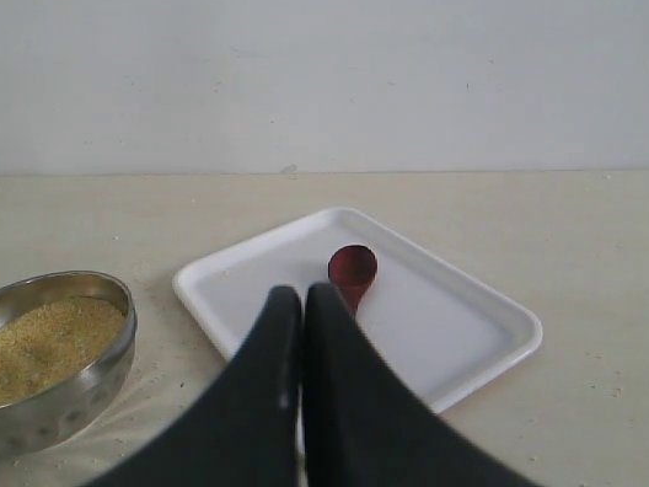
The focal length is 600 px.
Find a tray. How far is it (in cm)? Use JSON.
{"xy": [449, 333], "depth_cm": 44.0}
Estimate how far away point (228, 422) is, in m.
0.07
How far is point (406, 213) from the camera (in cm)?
61.1
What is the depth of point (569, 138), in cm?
63.9
